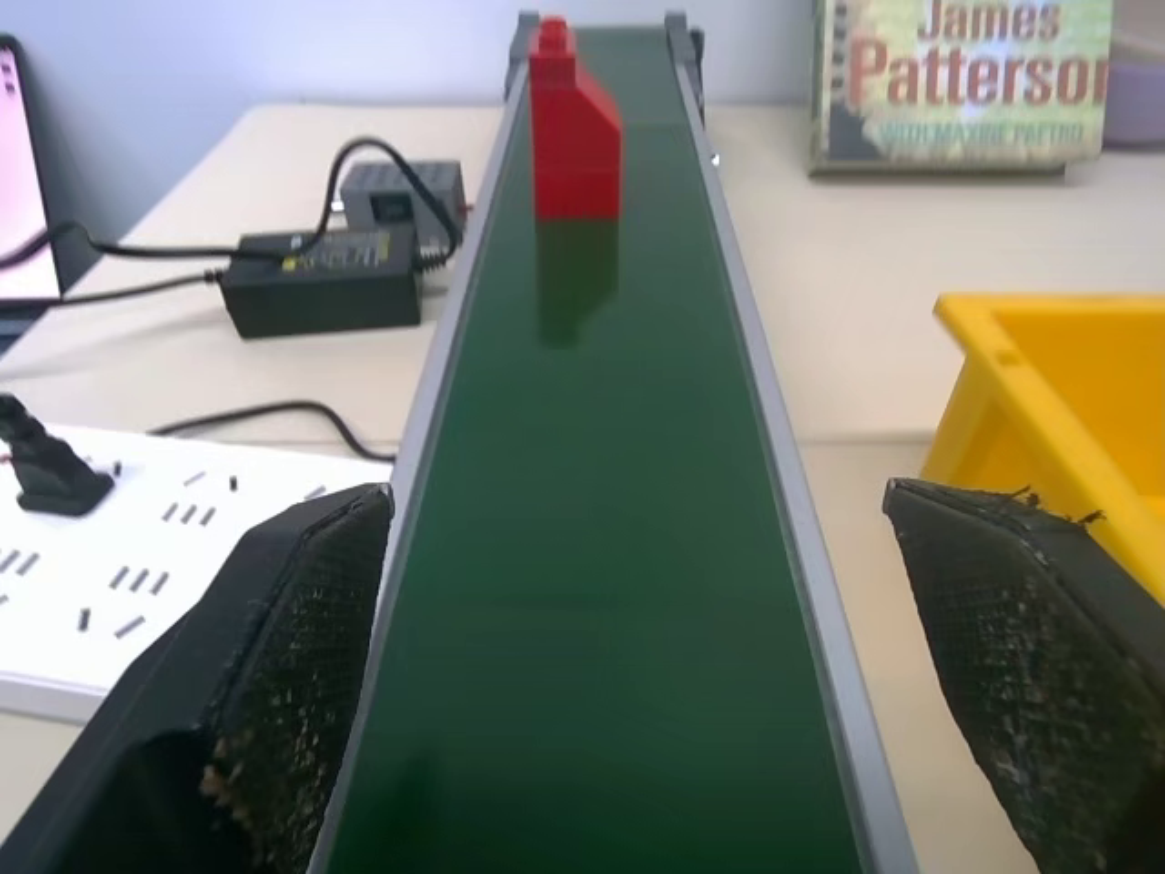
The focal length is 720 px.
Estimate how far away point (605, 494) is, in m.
0.163
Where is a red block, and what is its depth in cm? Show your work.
Pixel: (576, 126)
Opposite edges: (531, 119), (617, 116)
Apparent span = sqrt((617 - 531)**2 + (119 - 116)**2) = 86 px
Real span ~ 3.0 cm
Distance = focal length * real span / apparent span = 720 * 3.0 / 86 = 25.1 cm
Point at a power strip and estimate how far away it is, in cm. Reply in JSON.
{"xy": [95, 587], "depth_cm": 20.6}
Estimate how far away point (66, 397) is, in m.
0.320
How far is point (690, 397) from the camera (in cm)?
18.8
